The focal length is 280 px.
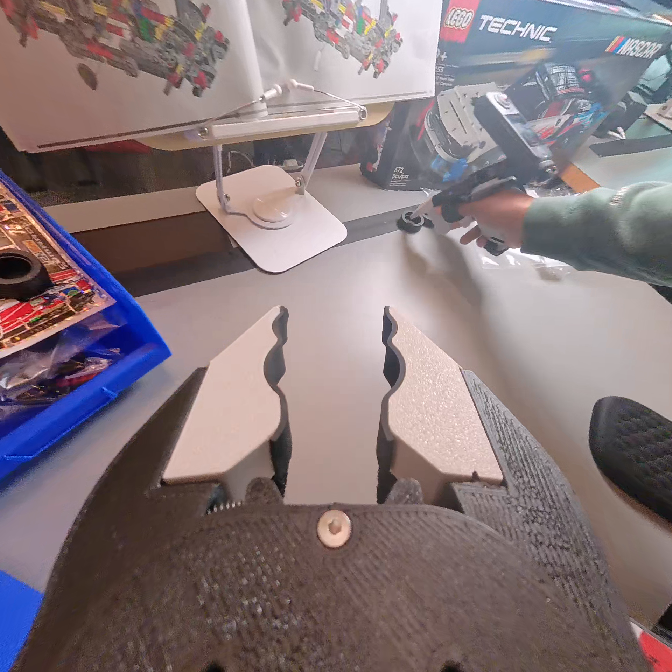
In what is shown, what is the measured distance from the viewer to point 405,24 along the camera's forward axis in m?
0.33

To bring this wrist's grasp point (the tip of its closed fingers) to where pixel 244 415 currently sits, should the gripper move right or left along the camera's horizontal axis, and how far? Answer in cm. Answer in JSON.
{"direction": "left", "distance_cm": 2.5}

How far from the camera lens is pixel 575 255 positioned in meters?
0.32

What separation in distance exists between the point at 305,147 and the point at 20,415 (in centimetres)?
62.9

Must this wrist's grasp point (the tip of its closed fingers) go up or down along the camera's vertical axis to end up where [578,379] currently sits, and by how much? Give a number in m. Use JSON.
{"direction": "down", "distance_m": 0.077}

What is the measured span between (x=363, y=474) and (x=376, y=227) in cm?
39.3

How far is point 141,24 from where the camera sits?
0.22 m

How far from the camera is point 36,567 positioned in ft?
0.76

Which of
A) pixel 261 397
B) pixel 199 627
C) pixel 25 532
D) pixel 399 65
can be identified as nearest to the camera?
pixel 199 627

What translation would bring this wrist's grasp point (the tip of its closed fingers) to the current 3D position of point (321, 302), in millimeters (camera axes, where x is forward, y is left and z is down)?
(250, 20, -33)

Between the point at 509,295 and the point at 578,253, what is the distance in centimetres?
15.9

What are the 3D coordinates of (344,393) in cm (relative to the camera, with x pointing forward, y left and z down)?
(34.4, -1.1, 7.1)

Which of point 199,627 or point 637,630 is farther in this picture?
point 637,630

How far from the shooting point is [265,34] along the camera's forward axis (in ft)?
0.88

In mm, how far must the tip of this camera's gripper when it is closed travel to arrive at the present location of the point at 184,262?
338

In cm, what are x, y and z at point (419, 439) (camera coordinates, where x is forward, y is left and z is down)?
(7.0, -2.1, 2.6)

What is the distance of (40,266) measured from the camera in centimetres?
26.7

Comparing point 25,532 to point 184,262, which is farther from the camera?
point 184,262

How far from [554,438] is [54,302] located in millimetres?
580

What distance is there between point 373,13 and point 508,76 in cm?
24.7

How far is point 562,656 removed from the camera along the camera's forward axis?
0.04 m

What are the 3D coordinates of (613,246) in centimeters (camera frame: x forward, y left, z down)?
(28.0, -27.5, -8.8)

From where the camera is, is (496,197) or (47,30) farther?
(496,197)

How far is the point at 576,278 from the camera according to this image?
0.51 m

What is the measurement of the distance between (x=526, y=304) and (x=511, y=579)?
51.4 centimetres

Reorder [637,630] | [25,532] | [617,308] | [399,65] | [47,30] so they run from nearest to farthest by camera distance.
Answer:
[47,30] → [25,532] → [637,630] → [399,65] → [617,308]

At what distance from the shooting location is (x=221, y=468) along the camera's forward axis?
6.3 cm
